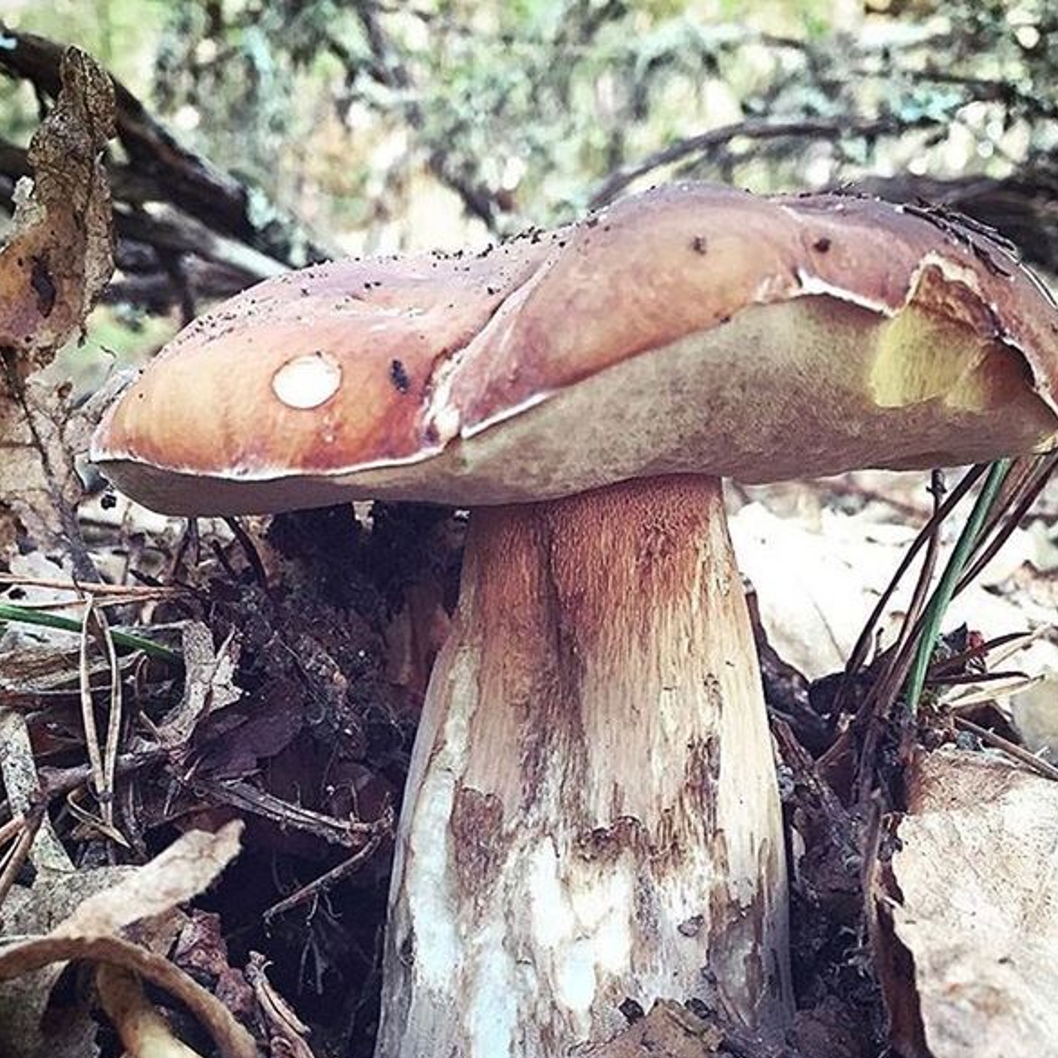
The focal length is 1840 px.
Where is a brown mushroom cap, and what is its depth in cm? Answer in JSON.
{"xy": [605, 358], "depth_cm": 20.7}
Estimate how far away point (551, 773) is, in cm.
26.7
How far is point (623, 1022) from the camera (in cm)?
25.7
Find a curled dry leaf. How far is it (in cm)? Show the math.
Position in the image: (53, 228)
Endpoints: (17, 347), (100, 69)
Span in the image = √((100 - 17)² + (347 - 69)²) = 290 px
Physical span ≈ 4.2 cm
Distance = focal length · physical span / span in the image = 1840 · 4.2 / 290 = 26.6 cm
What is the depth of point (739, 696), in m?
0.273
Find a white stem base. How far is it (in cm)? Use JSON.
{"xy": [584, 802], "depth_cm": 26.4}
